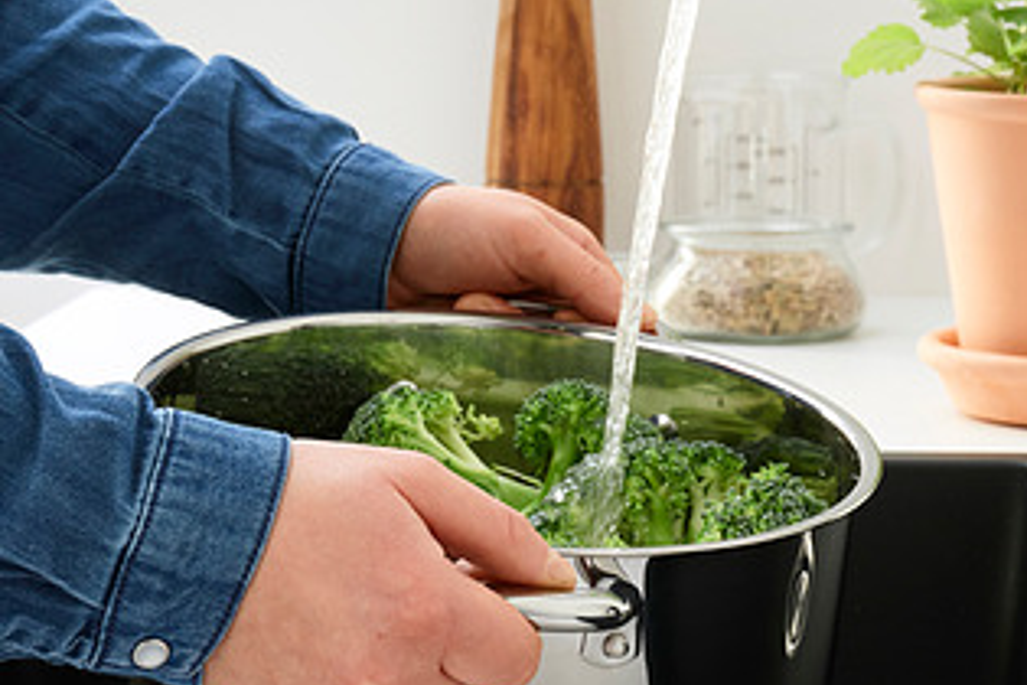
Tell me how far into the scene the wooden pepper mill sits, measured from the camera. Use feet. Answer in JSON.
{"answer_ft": 5.9}
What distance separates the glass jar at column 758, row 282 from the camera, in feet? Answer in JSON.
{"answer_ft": 5.4}
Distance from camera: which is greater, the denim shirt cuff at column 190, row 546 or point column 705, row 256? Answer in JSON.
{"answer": "point column 705, row 256"}
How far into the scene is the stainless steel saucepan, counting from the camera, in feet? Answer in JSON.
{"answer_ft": 3.6}
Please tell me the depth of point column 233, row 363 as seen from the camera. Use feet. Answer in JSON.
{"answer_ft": 4.2}
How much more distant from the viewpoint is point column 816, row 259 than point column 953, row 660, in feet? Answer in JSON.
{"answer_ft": 1.1}
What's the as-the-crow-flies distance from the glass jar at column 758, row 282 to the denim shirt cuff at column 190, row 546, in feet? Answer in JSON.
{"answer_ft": 2.1}
